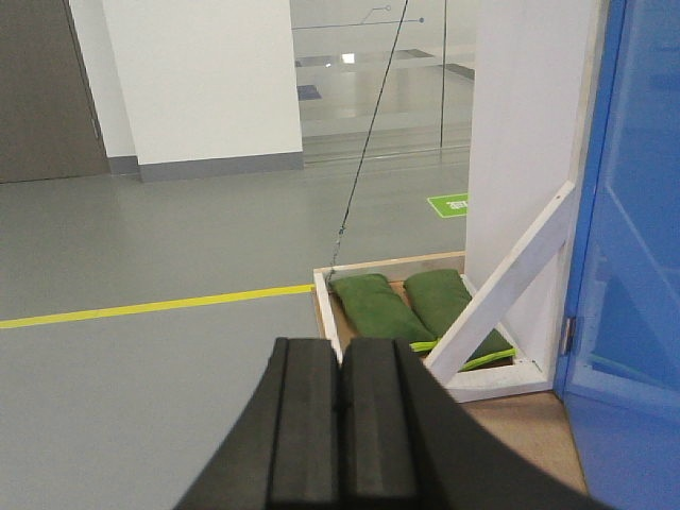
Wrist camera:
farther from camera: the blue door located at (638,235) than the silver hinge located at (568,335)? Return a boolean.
False
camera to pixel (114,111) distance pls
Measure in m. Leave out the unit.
3.260
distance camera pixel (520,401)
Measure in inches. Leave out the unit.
52.3
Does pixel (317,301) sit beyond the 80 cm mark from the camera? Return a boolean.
True
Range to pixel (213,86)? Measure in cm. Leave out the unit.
304.1
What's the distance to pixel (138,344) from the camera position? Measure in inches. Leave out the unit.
66.7
